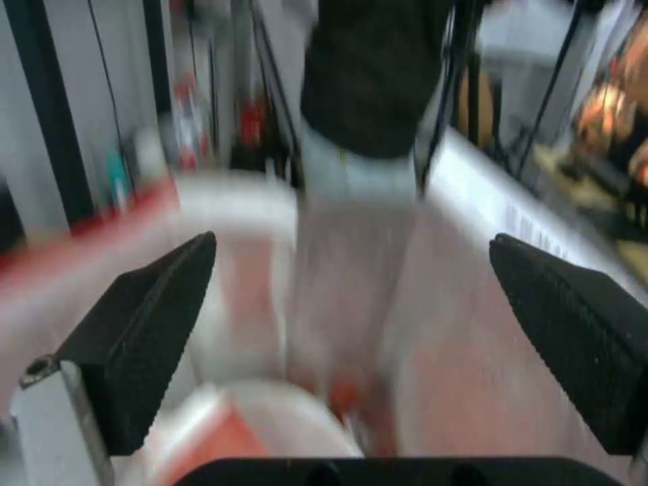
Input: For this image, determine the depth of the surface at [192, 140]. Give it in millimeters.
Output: about 1104 millimetres
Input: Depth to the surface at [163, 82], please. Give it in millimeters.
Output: about 1099 millimetres
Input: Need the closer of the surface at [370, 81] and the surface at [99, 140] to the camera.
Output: the surface at [370, 81]
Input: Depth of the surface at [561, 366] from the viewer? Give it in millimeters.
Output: about 88 millimetres
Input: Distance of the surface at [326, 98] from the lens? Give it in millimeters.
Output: about 702 millimetres
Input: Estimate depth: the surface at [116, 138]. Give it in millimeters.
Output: about 869 millimetres
